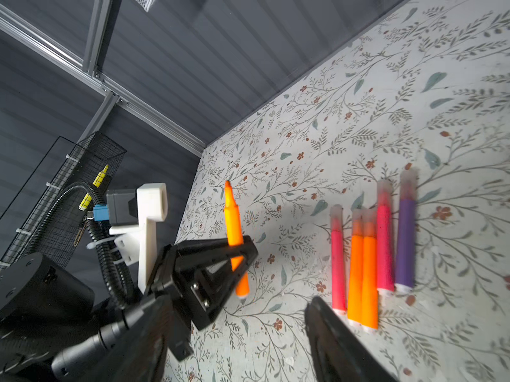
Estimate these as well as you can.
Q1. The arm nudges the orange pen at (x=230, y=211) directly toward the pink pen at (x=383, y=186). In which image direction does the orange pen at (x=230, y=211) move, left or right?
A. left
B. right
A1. B

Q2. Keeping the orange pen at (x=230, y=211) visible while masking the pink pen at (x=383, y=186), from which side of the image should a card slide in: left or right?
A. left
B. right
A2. B

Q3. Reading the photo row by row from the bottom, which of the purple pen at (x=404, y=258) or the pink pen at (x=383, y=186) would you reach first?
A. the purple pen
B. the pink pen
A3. A

